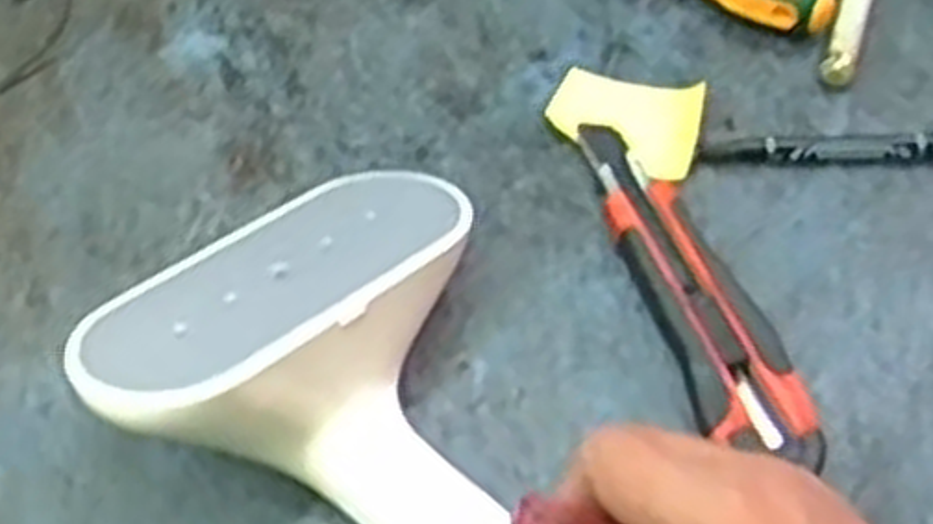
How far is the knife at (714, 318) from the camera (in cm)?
55.7
